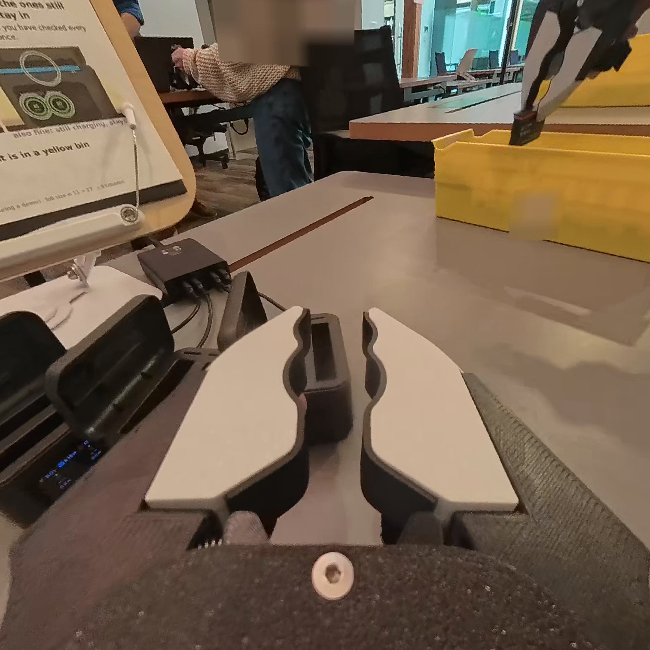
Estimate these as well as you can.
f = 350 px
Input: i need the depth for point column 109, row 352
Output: roughly 187 mm
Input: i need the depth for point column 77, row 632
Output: roughly 43 mm
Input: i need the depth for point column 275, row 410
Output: roughly 81 mm
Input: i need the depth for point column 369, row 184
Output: roughly 697 mm
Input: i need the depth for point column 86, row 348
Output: roughly 162 mm
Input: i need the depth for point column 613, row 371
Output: roughly 240 mm
